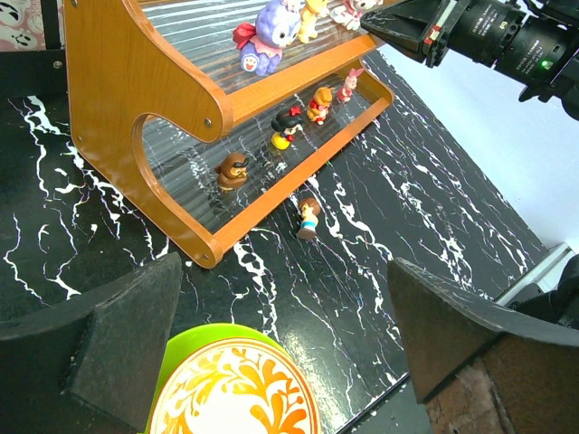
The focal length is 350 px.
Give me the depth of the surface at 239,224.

about 35.7 cm

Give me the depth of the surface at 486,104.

about 72.2 cm

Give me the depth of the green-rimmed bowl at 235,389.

about 27.3 cm

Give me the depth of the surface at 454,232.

about 55.1 cm

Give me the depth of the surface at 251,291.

about 35.0 cm

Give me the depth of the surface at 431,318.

about 10.5 cm

